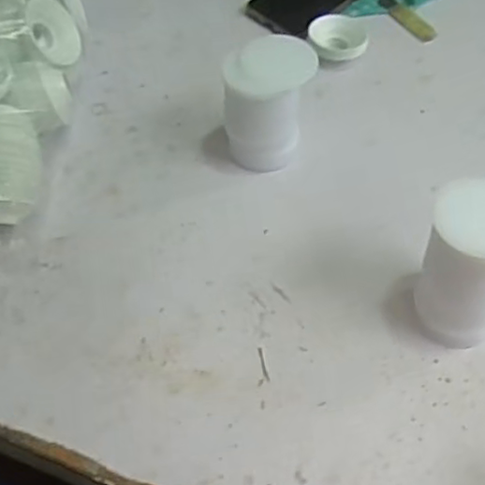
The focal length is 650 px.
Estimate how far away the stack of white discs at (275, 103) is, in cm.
53.0
